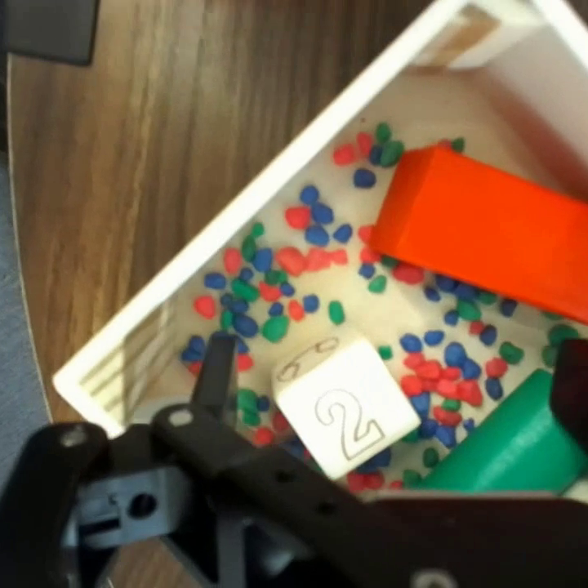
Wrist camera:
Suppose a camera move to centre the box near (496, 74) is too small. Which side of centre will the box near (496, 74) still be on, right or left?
right
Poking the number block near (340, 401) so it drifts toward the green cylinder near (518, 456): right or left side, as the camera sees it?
left
